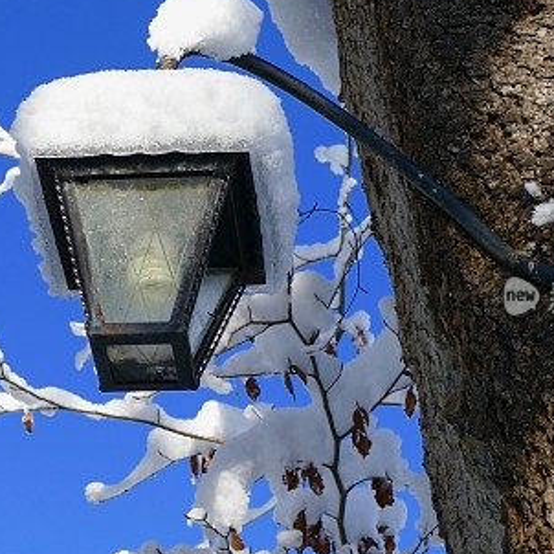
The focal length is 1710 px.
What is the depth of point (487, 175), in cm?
172.2
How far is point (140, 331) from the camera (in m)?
1.844
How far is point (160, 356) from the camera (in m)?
1.893
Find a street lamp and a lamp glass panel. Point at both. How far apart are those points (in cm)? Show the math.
Street lamp: at (156, 211), depth ≈ 187.5 cm
Lamp glass panel: at (140, 241), depth ≈ 187.6 cm
Offset across the image ≈ 3.7 cm
Depth offset = 187.6 - 187.5 = 0.1 cm
Total distance = √(offset across the image² + depth offset²) = √(3.7² + 0.1²) = 3.7 cm
